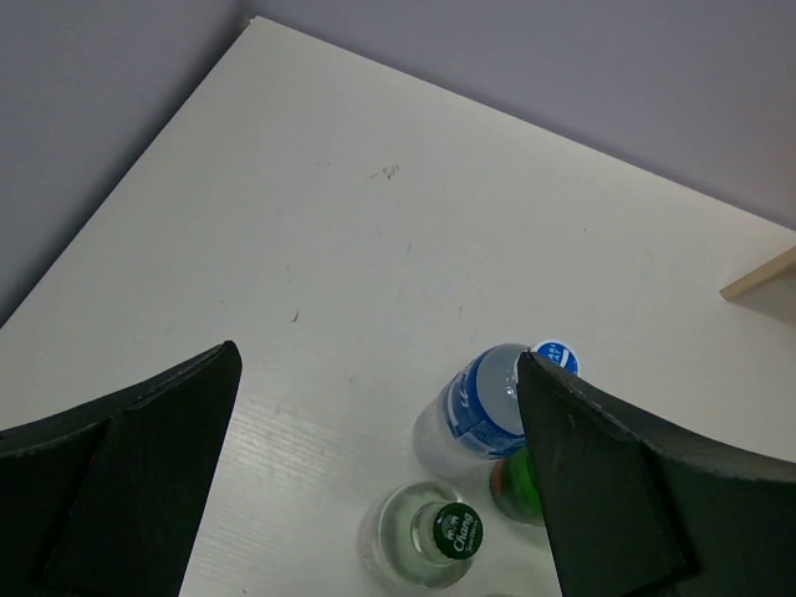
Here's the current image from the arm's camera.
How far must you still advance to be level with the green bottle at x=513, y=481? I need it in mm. 51 mm
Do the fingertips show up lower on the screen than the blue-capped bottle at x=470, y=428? no
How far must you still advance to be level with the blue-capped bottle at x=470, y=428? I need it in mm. 54 mm
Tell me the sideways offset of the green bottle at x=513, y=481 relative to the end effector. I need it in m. 0.096 m right
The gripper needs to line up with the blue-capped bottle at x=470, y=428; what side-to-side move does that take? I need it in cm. 5.3 cm right
